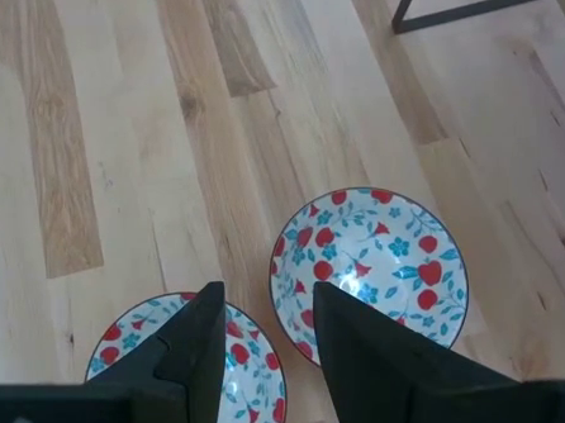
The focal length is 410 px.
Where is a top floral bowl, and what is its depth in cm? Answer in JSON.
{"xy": [364, 241], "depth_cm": 29.7}
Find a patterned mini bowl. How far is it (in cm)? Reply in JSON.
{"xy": [251, 418], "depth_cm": 26.4}
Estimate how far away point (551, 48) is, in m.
0.35
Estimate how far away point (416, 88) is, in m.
0.35
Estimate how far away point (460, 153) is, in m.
0.33
